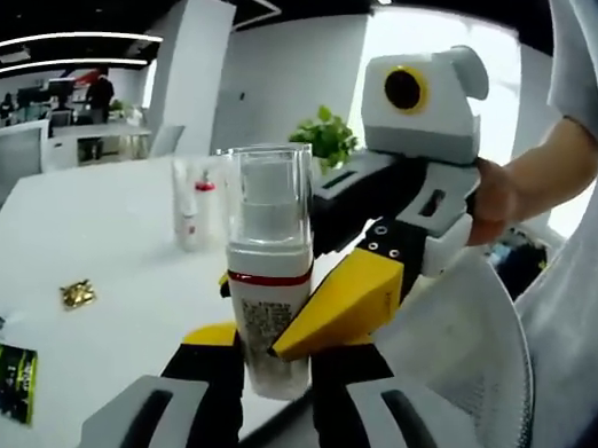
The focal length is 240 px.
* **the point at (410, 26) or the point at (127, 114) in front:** the point at (410, 26)
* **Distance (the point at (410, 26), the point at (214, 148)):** 3.43 meters
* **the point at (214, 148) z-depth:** 3.76 meters
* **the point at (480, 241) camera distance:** 0.16 meters
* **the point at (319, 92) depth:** 2.58 meters
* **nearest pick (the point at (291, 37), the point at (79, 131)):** the point at (79, 131)
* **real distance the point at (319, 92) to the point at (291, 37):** 1.00 meters
